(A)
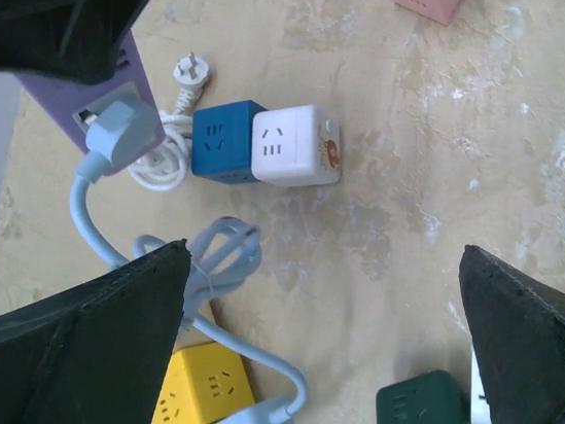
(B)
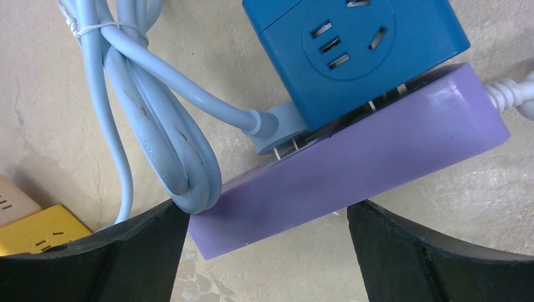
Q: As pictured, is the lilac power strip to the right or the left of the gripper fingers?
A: right
